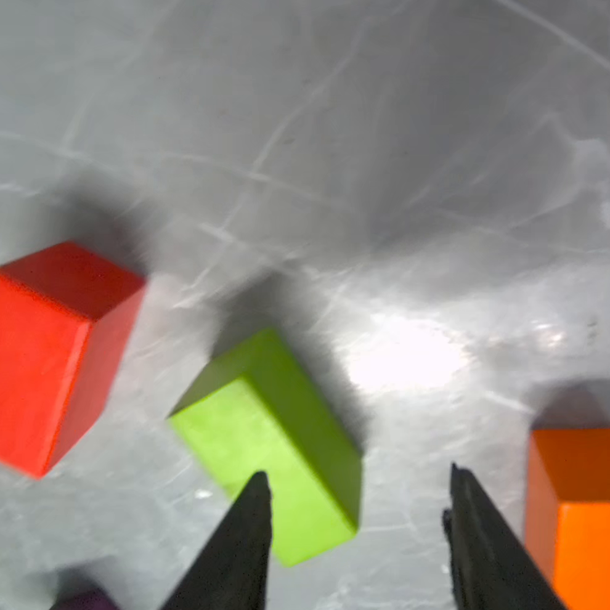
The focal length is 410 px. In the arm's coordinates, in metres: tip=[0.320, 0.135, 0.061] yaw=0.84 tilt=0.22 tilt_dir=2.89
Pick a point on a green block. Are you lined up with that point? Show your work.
Green block: at (254, 419)
Where the gripper would land: (358, 373)
Error right in the picture ≈ -0.027 m
Error up in the picture ≈ 0.002 m
Picture right, in the arm's axes = (cos(yaw), sin(yaw)) = (cos(0.84), sin(0.84)) = (0.667, 0.745)
Picture up, in the arm's axes = (-sin(yaw), cos(yaw)) = (-0.745, 0.667)
Move = error right × picture right + error up × picture up = -0.027 × (0.667, 0.745) + 0.002 × (-0.745, 0.667) = (-0.019, -0.019) m
Goal = tip + move = (0.320, 0.135) + (-0.019, -0.019) = (0.301, 0.116) m
Length of the move = √((-0.019)² + (-0.019)²) = 0.027 m
Lined up (within 0.02 m)? 0.027 ≥ 0.02, so no
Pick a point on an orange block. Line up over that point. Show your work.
Orange block: at (596, 500)
Where the gripper would land: (358, 373)
Error right in the picture ≈ 0.070 m
Error up in the picture ≈ -0.019 m
Picture right, in the arm's axes = (cos(yaw), sin(yaw)) = (cos(0.84), sin(0.84)) = (0.667, 0.745)
Picture up, in the arm's axes = (-sin(yaw), cos(yaw)) = (-0.745, 0.667)
Move = error right × picture right + error up × picture up = 0.070 × (0.667, 0.745) + (-0.019) × (-0.745, 0.667) = (0.061, 0.039) m
Goal = tip + move = (0.320, 0.135) + (0.061, 0.039) = (0.381, 0.174) m
Length of the move = √(0.061² + 0.039²) = 0.072 m
Lined up before the move (within 0.02 m)? 0.072 ≥ 0.02, so no
